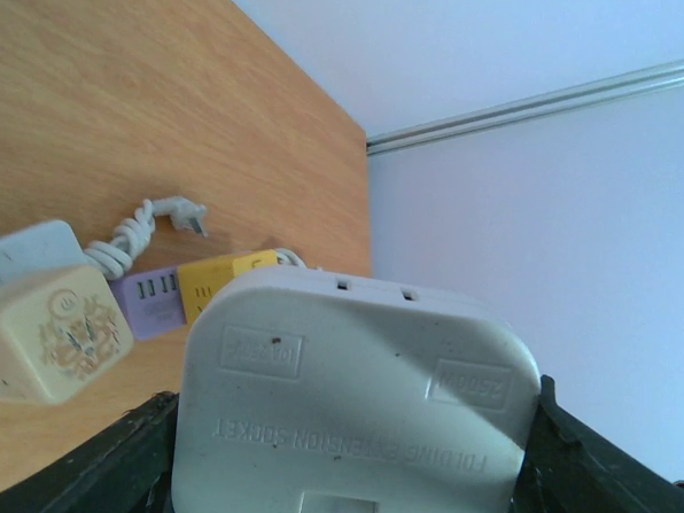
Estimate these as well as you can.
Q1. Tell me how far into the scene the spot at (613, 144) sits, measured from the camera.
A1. 70.2 centimetres

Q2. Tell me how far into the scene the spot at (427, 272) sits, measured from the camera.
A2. 80.3 centimetres

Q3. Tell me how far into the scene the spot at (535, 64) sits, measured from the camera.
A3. 66.0 centimetres

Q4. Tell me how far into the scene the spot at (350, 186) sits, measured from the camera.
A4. 75.7 centimetres

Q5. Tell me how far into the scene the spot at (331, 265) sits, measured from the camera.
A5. 66.4 centimetres

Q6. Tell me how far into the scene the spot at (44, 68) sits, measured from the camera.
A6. 31.7 centimetres

